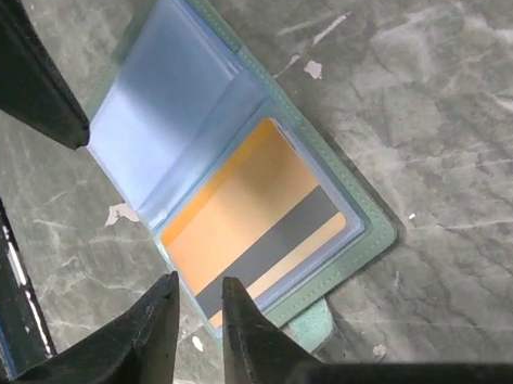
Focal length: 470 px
Prompt: How far to go forward till I'm level with the tan credit card at [260, 217]?
(A) 4.7 centimeters
(B) 8.1 centimeters
Response: A

Prompt: In this wrist-cam shot, is the tan credit card at [260, 217] on the left or the right side of the fingers?
(A) right
(B) left
Response: A

